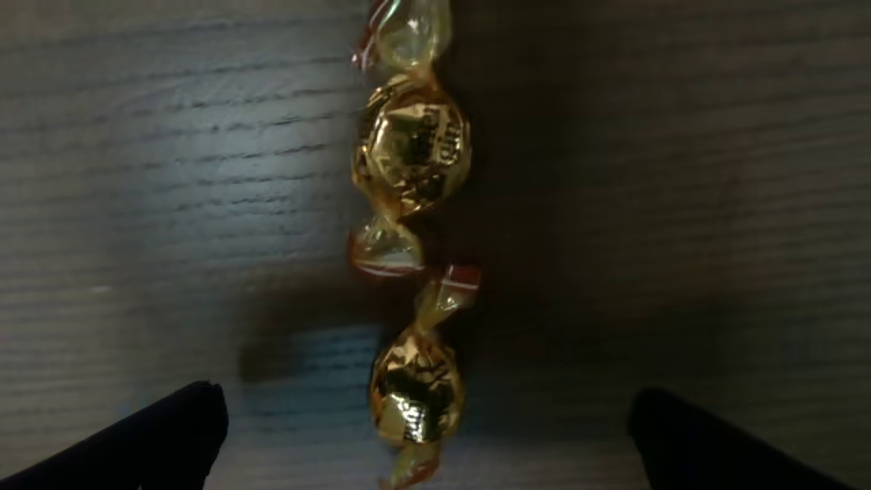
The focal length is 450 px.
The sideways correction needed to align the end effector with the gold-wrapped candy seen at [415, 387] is 0.004 m to the left.
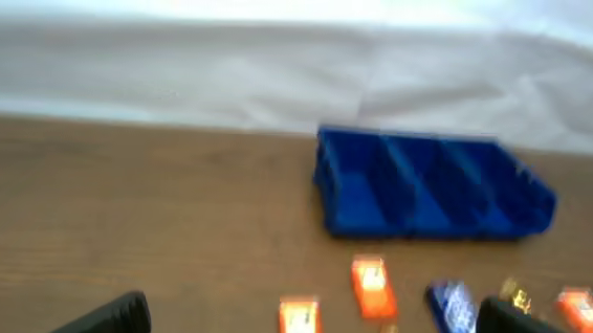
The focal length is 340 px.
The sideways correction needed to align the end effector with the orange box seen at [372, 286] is 0.058 m to the right.
